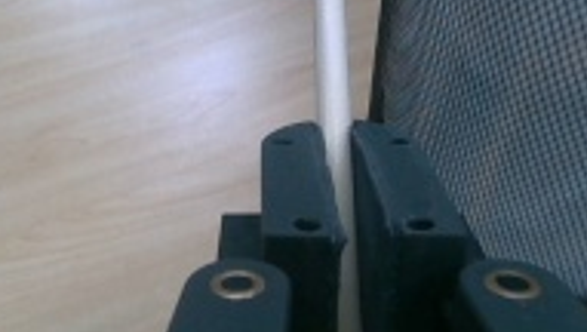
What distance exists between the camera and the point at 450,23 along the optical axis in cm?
26.8

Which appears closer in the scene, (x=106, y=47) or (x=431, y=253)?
(x=431, y=253)

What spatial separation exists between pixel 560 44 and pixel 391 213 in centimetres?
18.7

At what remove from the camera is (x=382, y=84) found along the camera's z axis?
13.42 inches

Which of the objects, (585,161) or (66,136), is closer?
(585,161)

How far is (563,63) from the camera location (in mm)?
245

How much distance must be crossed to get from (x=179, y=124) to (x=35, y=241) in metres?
0.113

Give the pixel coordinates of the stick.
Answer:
(330, 35)

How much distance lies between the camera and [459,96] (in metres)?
0.281

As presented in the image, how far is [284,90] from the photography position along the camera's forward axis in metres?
0.426

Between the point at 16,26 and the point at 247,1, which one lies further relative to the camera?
the point at 247,1

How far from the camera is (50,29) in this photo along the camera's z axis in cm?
44.6

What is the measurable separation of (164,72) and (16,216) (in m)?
0.145

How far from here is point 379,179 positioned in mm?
89

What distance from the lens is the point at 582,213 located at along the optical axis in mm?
282

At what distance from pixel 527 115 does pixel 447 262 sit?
20.3cm

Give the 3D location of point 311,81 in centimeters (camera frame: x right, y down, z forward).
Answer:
(1.2, -5.6, 43.8)

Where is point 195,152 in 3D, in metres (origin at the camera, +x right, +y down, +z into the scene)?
(-0.055, -0.008, 0.371)
